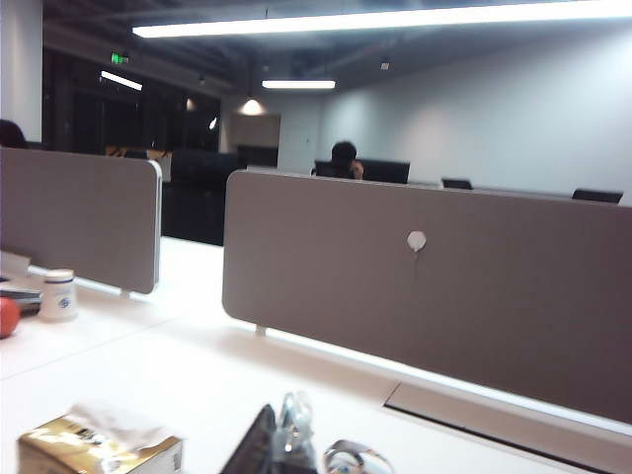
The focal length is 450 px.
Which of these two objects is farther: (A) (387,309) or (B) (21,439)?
(A) (387,309)

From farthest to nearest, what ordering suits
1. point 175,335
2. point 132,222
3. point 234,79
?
point 234,79 → point 132,222 → point 175,335

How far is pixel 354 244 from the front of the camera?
0.825m

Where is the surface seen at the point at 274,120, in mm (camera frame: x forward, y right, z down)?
(5415, -575, -1382)

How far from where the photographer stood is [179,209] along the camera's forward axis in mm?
2129

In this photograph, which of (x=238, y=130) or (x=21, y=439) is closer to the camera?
(x=21, y=439)

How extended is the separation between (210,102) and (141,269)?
16.630 feet

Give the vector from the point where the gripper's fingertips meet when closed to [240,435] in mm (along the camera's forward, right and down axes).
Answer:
(498, -98, 227)

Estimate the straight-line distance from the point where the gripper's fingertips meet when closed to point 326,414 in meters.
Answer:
0.613

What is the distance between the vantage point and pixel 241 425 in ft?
2.026

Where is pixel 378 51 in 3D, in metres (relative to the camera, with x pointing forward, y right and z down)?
(4.440, 0.561, -1.810)

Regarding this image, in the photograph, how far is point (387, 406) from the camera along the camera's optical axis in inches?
27.66

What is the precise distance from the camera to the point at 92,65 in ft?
15.910

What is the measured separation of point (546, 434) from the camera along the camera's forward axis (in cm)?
66.2

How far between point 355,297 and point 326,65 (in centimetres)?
465.5

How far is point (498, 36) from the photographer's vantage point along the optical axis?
3.645 m

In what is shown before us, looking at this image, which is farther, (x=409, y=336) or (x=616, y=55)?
(x=616, y=55)

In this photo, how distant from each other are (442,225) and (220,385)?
447 mm

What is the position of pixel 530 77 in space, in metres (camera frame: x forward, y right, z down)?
(3.424, 1.585, -1.199)

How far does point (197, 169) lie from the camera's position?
6.775ft

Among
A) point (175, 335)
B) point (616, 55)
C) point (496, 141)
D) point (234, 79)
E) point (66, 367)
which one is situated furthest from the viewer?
point (234, 79)

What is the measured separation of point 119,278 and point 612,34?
347.2 centimetres

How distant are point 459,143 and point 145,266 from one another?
10.946 ft

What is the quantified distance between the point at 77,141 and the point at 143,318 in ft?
14.980

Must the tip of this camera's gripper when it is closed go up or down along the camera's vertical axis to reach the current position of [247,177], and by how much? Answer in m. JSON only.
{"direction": "up", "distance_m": 0.155}

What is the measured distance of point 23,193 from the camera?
4.004 ft

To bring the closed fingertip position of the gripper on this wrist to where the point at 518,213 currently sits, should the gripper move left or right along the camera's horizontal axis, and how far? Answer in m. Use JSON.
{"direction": "right", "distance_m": 0.315}
